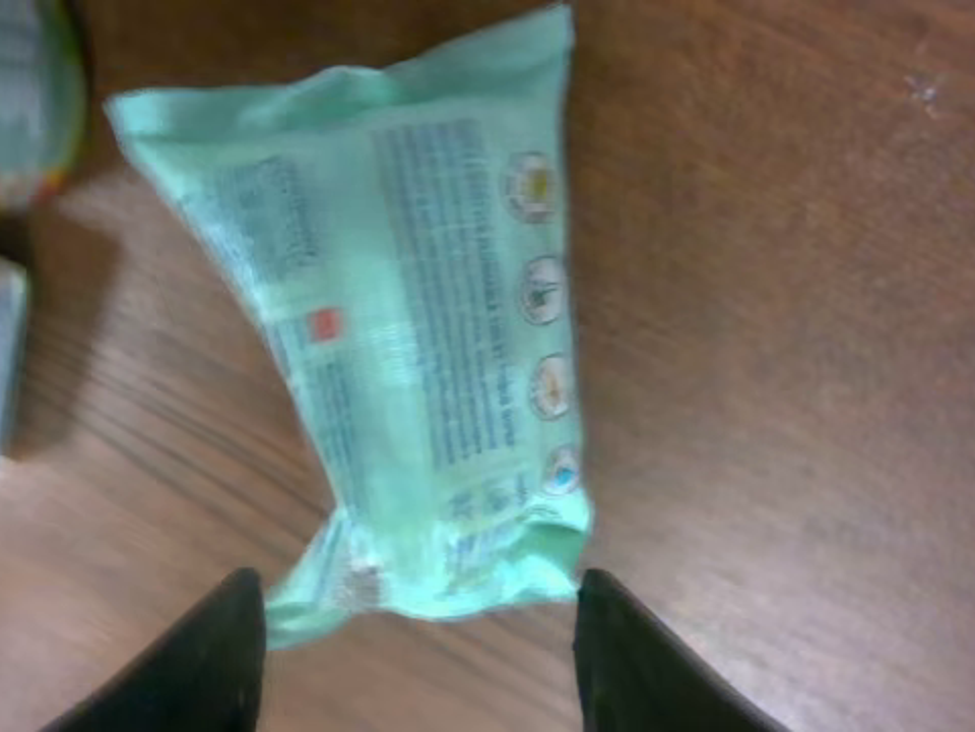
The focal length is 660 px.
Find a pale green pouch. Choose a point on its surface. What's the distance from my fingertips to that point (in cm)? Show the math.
Where the fingertips would meet: at (409, 606), depth ≈ 9.5 cm
Pale green pouch: at (364, 181), depth ≈ 11.3 cm
Forward = object depth - fingertip depth = 11.3 - 9.5 = 1.8 cm
Right of the fingertips ≈ -0.8 cm
Down from the fingertips ≈ -6.6 cm
Straight-line distance = √(forward² + right² + down²) = √(1.8² + (-0.8)² + (-6.6)²) = 6.9 cm
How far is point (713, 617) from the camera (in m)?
0.160
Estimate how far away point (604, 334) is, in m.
0.146
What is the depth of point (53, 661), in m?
0.238
